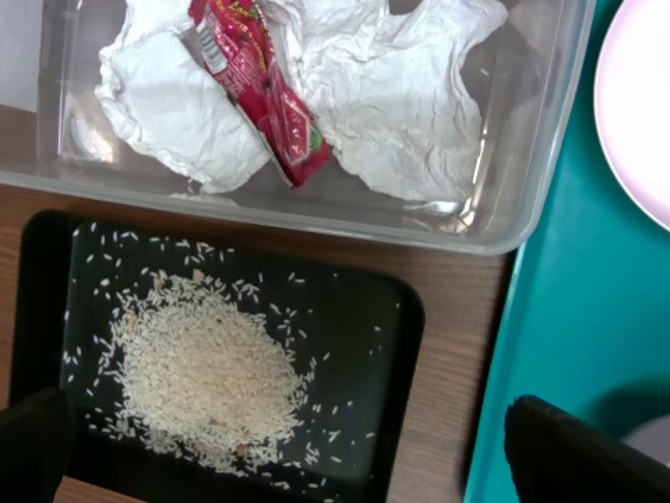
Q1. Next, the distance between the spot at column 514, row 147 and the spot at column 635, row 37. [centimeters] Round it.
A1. They're about 8 cm apart.

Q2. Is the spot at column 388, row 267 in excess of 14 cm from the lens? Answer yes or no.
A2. yes

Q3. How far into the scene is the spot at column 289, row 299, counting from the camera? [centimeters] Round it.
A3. 31 cm, roughly.

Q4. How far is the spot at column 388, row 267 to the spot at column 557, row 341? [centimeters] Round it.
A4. My estimate is 11 cm.

